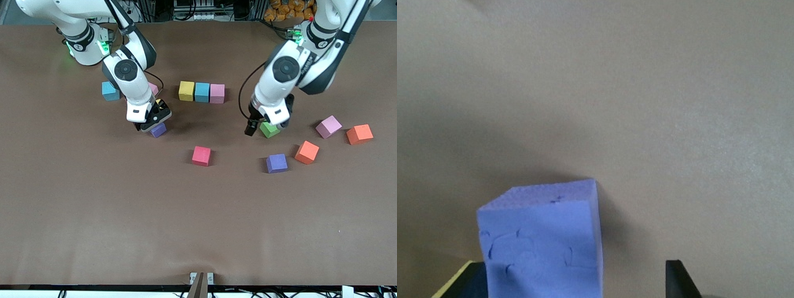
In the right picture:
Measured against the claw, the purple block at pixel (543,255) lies left.
